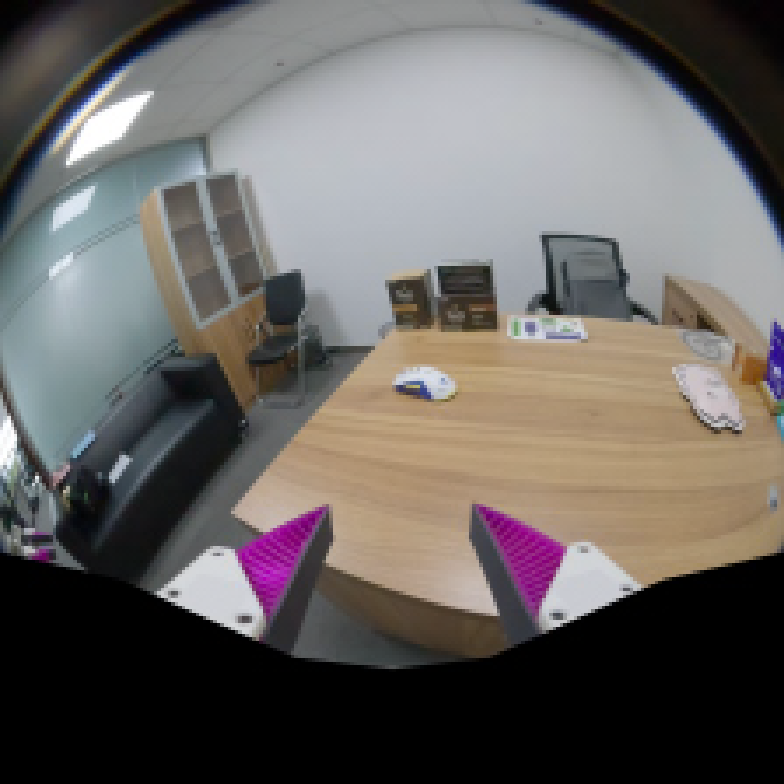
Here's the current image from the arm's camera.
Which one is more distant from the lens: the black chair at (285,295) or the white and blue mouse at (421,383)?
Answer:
Looks like the black chair.
